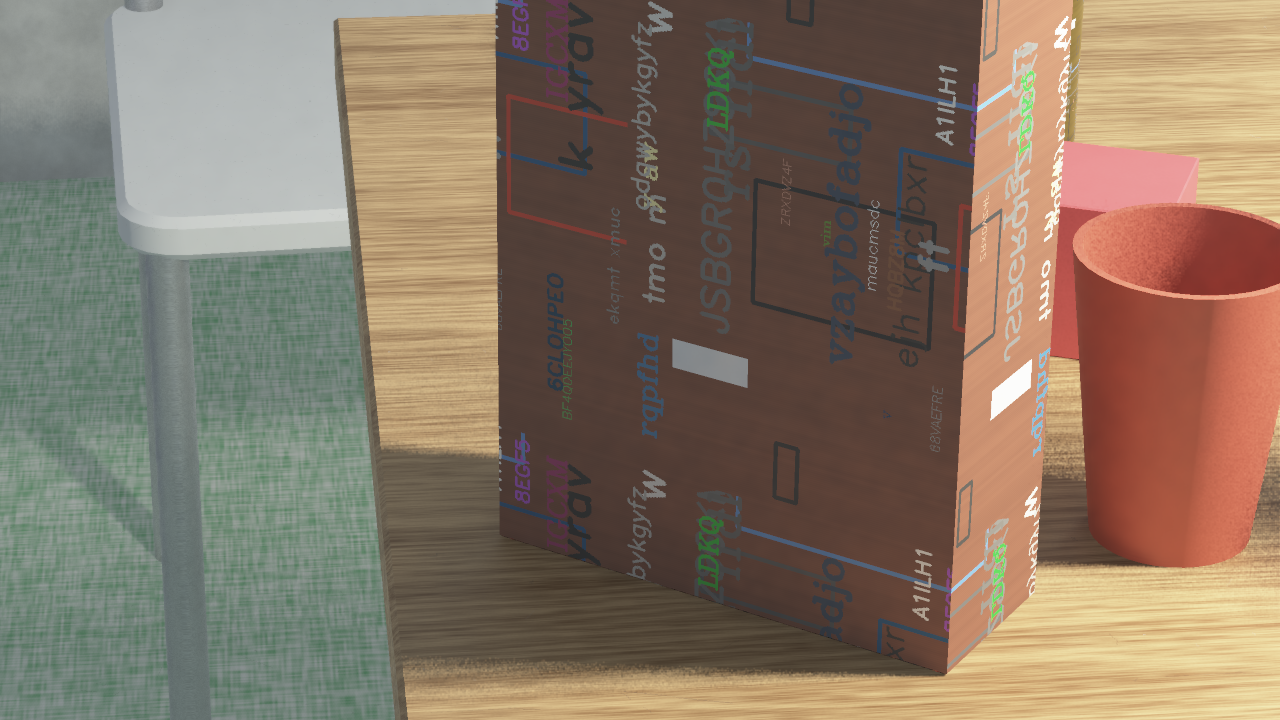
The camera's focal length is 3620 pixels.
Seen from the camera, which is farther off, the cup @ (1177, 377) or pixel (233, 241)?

pixel (233, 241)

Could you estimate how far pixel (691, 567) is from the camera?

1104 mm

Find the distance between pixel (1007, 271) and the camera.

1033 mm

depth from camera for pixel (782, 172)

1031 mm

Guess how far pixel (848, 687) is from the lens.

1060 mm

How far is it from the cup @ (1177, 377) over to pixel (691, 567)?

158 mm

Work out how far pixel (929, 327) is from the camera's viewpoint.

1024 mm

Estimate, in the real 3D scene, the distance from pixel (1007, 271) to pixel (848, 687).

132 mm

